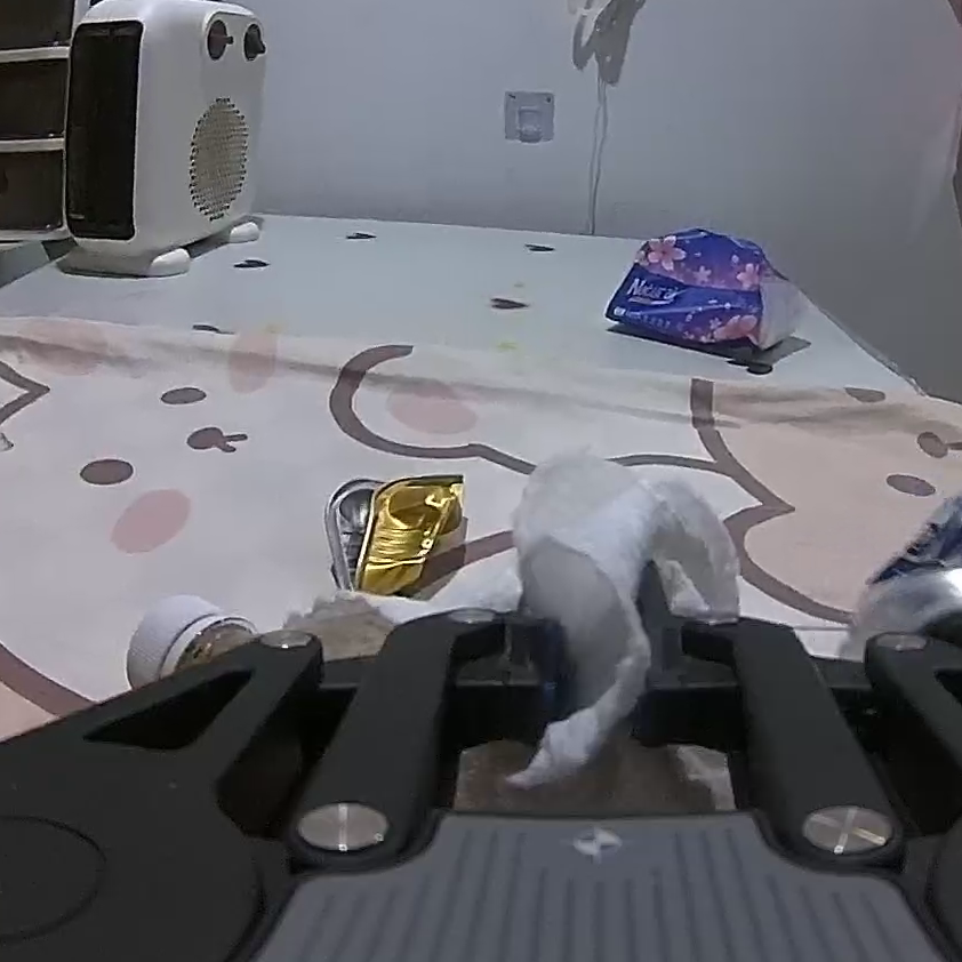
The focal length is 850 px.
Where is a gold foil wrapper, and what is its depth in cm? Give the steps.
Pixel: (415, 514)
Edges: (369, 524), (444, 541)
Size in pixels = √((444 - 369)² + (541 - 524)²) = 77 px
Physical size ≈ 2.7 cm
Distance from the camera = focal length × physical size / size in pixels = 850 × 2.7 / 77 = 29.8 cm
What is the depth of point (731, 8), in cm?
90.8
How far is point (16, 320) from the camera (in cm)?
44.8
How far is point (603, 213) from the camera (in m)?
0.98
